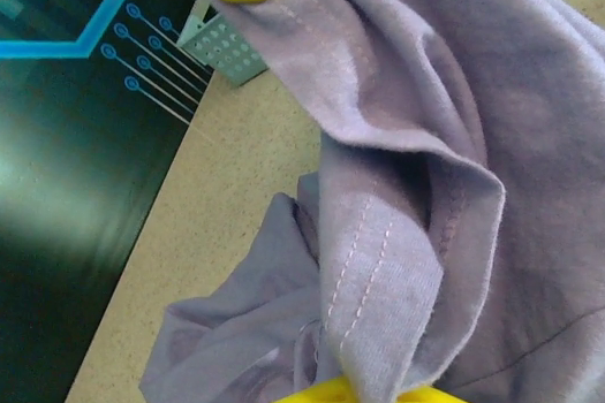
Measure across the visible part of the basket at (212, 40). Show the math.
True size ~ 10.2 cm
Edge pixels: (188, 19), (249, 80)
Size in pixels = sqrt((249 - 188)**2 + (80 - 19)**2) = 86 px
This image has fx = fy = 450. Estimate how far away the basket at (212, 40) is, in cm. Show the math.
Distance from the camera = focal length * true size / size in pixels = 450 * 10.2 / 86 = 53.4 cm
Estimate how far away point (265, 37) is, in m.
0.120
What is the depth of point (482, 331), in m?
0.108
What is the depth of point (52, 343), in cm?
46.3
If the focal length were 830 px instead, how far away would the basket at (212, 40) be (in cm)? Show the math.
Distance from the camera = focal length * true size / size in pixels = 830 * 10.2 / 86 = 98.4 cm
